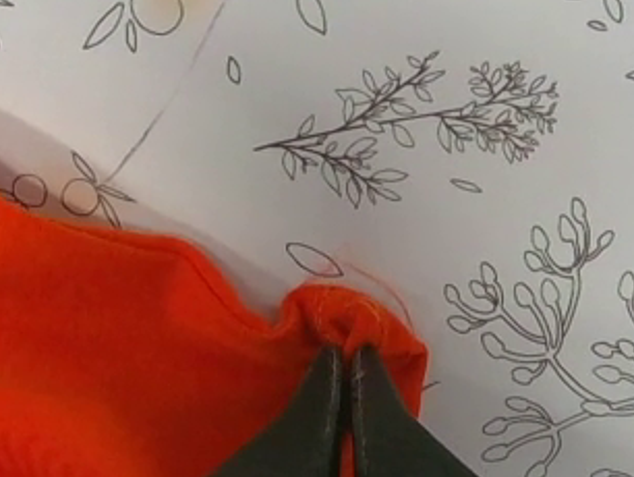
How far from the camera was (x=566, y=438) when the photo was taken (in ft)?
0.517

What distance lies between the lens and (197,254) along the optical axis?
14.9 centimetres

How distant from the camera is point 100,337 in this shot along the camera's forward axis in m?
0.150

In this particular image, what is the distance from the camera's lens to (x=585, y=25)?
5.83 inches

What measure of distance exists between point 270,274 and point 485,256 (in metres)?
0.041

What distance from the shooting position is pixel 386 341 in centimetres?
15.0

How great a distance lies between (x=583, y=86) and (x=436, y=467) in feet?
0.291

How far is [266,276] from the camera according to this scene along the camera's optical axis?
0.499 ft

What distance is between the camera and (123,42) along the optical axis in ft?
0.480

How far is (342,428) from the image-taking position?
0.357ft

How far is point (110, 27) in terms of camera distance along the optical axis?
0.146m

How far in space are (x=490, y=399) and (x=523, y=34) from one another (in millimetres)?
69

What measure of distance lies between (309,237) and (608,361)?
63mm

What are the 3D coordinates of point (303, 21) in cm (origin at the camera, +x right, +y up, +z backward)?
(-0.2, 3.9, -14.7)

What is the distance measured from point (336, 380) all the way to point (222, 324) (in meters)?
0.033

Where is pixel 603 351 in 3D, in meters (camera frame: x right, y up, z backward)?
(0.056, -0.022, -0.156)

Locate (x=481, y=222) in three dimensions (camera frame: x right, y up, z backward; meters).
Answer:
(0.031, 0.003, -0.152)
